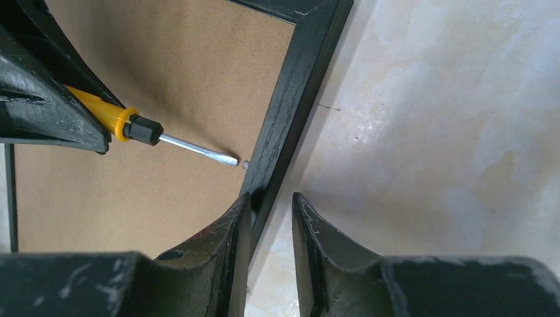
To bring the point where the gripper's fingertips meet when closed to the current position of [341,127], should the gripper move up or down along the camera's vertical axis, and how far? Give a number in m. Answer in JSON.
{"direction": "up", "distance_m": 0.036}

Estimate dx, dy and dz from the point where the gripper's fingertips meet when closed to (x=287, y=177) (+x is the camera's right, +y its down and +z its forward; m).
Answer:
(0.008, -0.011, 0.004)

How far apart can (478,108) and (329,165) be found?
0.211ft

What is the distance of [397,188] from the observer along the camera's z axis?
0.12 metres

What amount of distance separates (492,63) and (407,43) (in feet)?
0.10

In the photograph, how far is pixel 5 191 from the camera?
0.40 metres

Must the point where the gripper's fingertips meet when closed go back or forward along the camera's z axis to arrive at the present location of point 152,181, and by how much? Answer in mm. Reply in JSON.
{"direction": "forward", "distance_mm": 54}

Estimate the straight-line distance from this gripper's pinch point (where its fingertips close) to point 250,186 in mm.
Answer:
15

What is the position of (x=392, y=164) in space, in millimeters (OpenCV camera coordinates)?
(49, 2, 124)

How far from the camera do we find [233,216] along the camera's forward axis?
4.22 inches

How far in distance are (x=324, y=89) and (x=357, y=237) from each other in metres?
0.07

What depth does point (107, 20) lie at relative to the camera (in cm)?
19.9

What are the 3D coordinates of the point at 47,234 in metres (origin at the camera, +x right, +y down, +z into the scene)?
(-0.273, 0.086, 0.331)

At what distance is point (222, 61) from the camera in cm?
15.2

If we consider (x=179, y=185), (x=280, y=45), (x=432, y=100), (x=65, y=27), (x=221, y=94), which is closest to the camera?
(x=432, y=100)

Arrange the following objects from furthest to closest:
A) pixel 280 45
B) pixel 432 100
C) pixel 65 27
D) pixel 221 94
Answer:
pixel 65 27 → pixel 221 94 → pixel 280 45 → pixel 432 100

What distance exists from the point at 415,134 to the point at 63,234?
0.36 metres

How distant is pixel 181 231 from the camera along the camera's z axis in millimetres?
196

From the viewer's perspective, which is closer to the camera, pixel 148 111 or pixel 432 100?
pixel 432 100

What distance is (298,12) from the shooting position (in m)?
0.13

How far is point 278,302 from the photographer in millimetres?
173

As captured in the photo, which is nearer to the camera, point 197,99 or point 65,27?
point 197,99

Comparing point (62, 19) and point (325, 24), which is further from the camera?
point (62, 19)

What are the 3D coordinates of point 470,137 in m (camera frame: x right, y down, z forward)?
(0.073, -0.009, 0.108)

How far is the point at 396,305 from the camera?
31 millimetres

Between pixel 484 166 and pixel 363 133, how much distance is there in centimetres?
4.8

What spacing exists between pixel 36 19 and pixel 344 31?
16.2 centimetres
